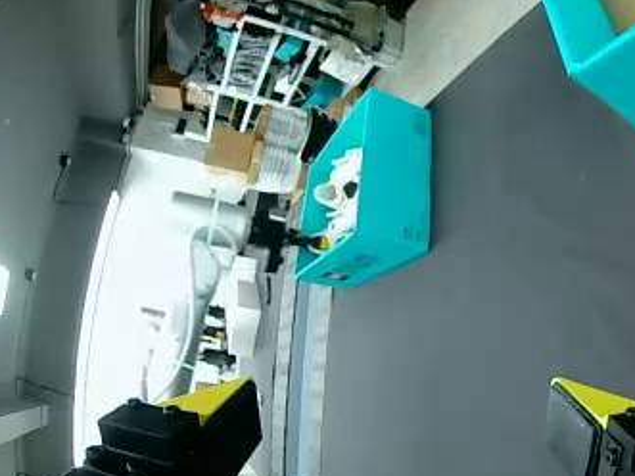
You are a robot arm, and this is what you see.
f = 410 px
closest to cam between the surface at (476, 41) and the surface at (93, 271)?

The surface at (476, 41).

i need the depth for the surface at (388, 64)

10.8 ft.

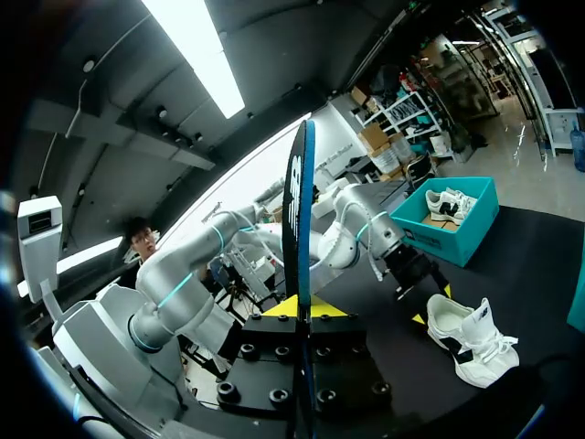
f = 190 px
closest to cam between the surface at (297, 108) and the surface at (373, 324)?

The surface at (373, 324).

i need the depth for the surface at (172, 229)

14.3 ft.

